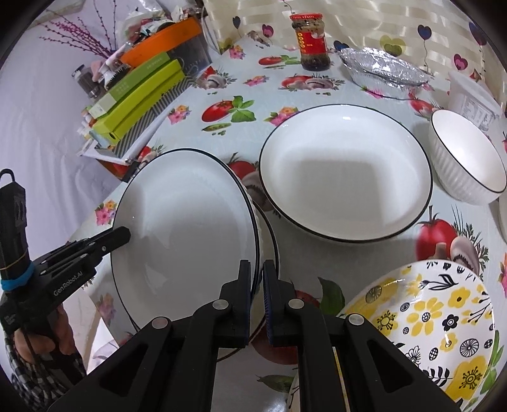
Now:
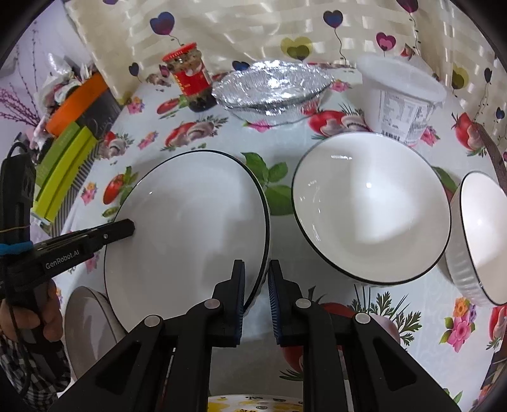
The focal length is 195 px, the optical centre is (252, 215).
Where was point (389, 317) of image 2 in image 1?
[473, 242]
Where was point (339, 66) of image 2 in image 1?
[422, 71]
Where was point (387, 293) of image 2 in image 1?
[470, 225]
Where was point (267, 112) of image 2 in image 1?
[389, 84]
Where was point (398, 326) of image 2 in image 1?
[478, 252]
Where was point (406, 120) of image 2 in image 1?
[477, 121]
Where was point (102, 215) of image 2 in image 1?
[202, 129]
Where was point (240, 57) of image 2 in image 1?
[343, 39]
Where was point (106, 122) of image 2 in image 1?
[192, 64]
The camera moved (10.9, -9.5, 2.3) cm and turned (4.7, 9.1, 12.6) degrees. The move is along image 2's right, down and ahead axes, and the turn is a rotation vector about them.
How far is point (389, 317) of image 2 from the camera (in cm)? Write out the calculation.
Same point in image 1: (473, 242)
Lens distortion: too large to triangulate
Estimated depth: about 11.4 cm
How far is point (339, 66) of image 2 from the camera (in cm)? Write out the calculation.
Same point in image 1: (422, 71)
Lens distortion: too large to triangulate
Estimated depth: about 31.4 cm
